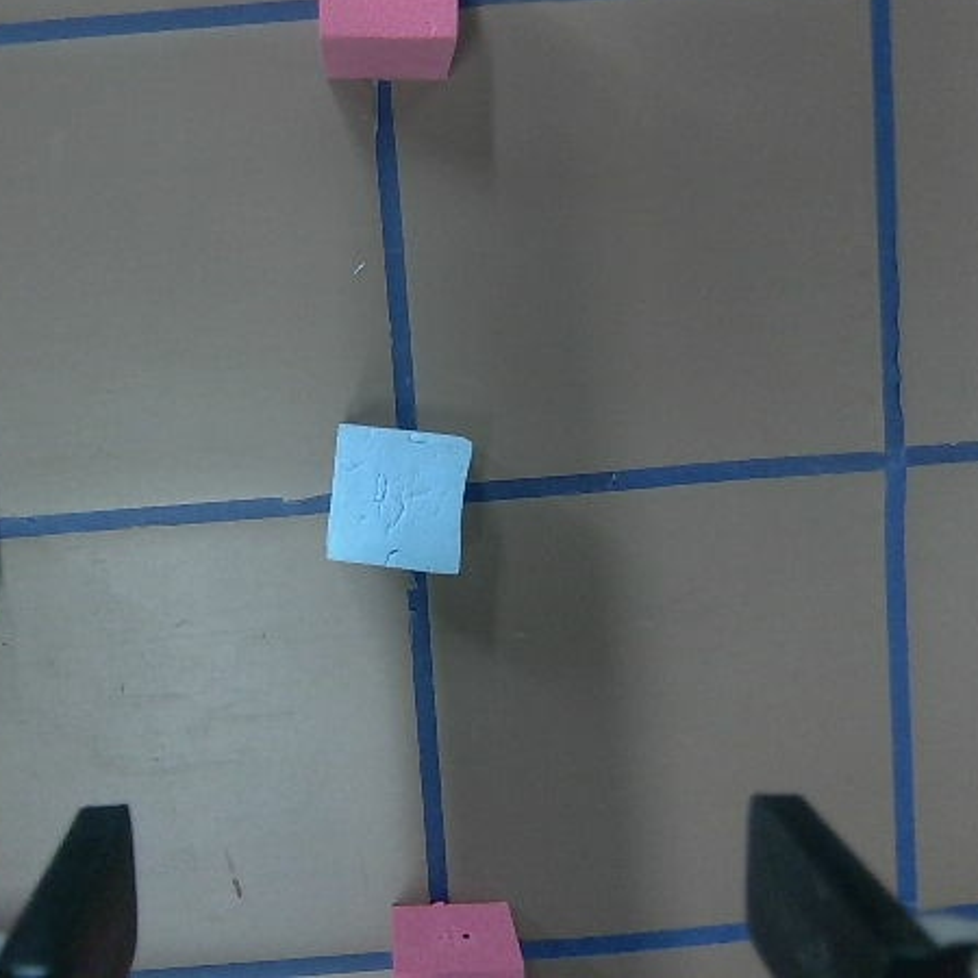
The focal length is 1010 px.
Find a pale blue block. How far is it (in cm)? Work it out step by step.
Pixel: (400, 479)
Opposite edges: (392, 566), (405, 432)
Size in the image = √((405 − 392)² + (566 − 432)²) = 135 px
True size ≈ 6.2 cm
Distance from the camera = focal length × true size / size in the image = 1010 × 6.2 / 135 = 46.4 cm
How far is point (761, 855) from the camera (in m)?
0.140
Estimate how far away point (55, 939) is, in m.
0.112
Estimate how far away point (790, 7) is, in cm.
49.3
